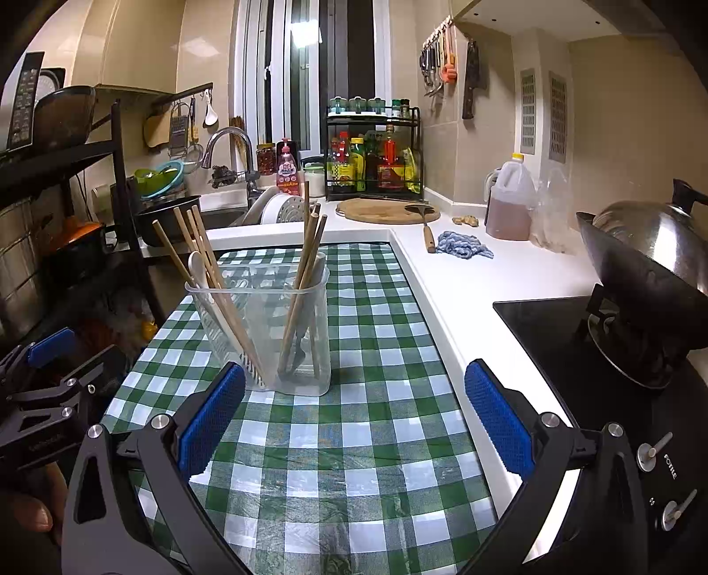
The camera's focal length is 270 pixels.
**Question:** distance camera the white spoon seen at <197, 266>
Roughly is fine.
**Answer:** approximately 10 inches

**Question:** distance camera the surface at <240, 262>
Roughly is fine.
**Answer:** approximately 26 inches

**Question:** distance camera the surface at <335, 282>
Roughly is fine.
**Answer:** approximately 22 inches

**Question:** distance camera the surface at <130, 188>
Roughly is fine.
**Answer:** approximately 27 inches

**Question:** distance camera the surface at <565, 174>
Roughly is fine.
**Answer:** approximately 23 inches

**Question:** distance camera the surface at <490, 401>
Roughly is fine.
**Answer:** approximately 3 inches

